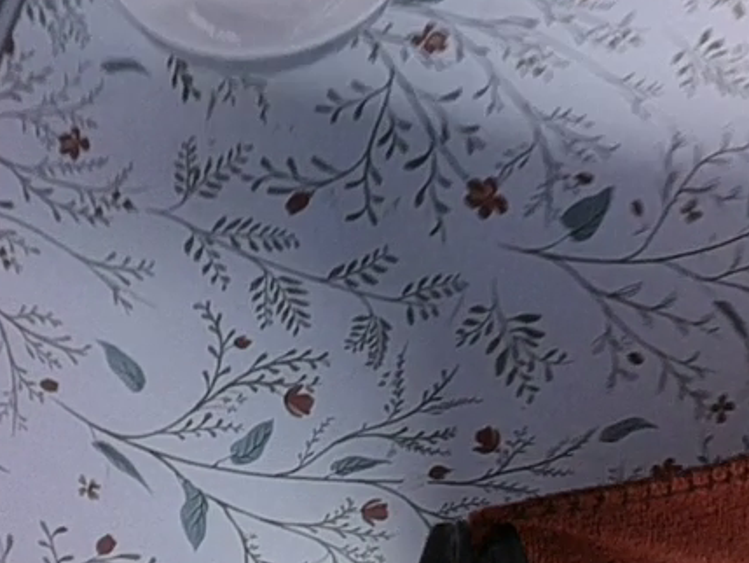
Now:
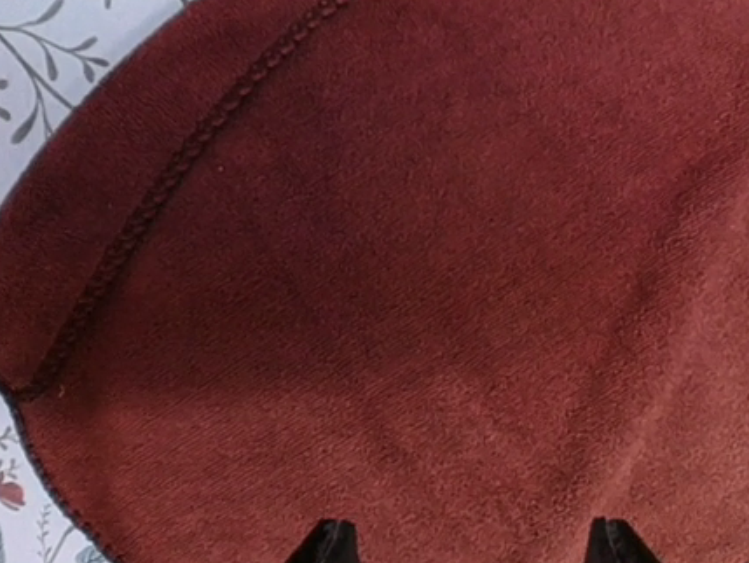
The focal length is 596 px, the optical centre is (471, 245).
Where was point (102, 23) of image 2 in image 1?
[484, 120]
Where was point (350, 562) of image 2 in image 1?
on the gripper
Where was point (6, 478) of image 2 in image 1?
[302, 390]
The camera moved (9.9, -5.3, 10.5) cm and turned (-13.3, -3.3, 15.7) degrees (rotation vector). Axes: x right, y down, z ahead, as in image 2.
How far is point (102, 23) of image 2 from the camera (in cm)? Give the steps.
Match in image 1: (484, 120)
Lens distortion: too large to triangulate
Depth ≈ 13.6 cm
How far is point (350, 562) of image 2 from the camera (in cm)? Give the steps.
Match in image 1: it moves with the camera, so can't triangulate
Depth ≈ 9.4 cm
